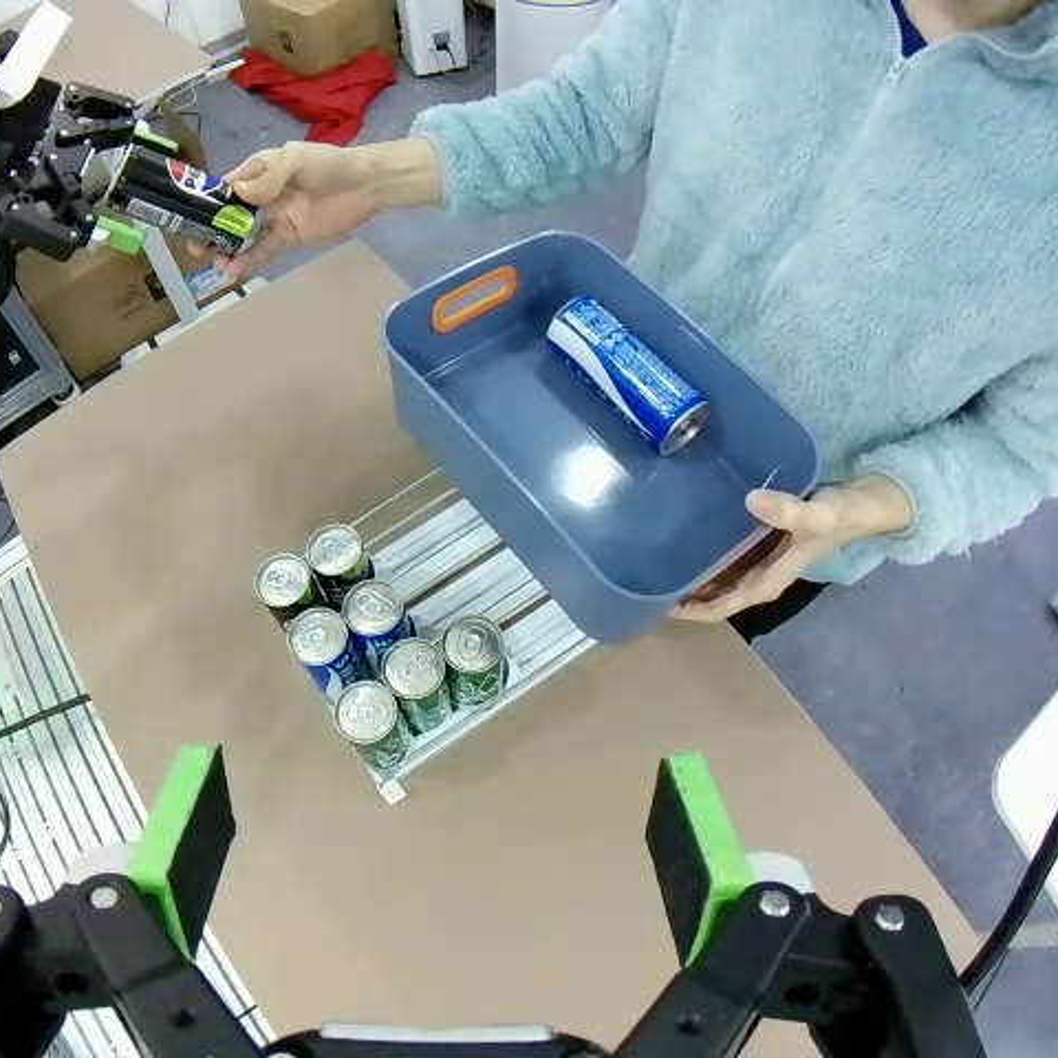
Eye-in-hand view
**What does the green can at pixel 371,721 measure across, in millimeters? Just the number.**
50

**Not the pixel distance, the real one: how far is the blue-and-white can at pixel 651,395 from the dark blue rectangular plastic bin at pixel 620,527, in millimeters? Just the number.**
100

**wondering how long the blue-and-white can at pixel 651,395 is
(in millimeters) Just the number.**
141

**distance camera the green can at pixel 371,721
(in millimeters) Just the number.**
624

